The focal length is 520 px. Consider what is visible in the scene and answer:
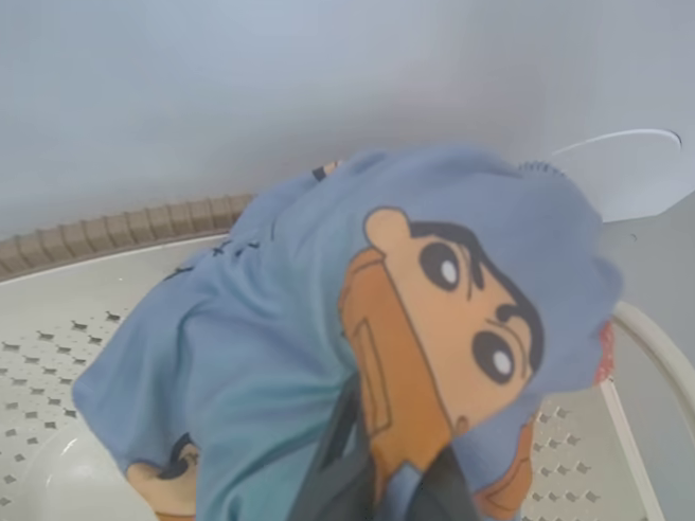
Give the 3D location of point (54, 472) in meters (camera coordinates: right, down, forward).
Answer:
(-0.149, 0.108, 0.271)

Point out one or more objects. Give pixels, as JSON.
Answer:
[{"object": "washing machine", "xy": [145, 51]}, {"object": "clothes", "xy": [272, 346]}]

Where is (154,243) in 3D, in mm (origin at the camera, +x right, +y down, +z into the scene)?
(-64, -5, 180)

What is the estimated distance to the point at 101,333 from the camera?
0.219m

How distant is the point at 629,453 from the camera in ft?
0.588

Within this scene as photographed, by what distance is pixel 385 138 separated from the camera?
0.193 metres

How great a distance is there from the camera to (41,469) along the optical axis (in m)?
0.270

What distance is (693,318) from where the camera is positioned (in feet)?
1.121

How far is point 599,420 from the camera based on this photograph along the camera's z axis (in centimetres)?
19.0

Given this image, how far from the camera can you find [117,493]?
27.2 centimetres

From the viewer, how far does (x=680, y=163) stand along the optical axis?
0.295 meters
